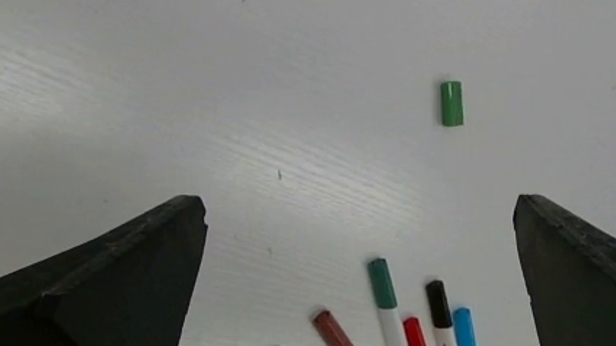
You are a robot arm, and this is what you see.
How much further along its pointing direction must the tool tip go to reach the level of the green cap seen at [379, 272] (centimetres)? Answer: Close to 7.9 cm.
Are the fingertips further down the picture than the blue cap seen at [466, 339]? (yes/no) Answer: No.
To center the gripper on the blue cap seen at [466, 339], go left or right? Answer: For the blue cap seen at [466, 339], it's right.
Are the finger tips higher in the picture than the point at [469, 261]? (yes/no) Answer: Yes.
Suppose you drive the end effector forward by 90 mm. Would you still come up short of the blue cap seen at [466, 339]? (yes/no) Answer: No
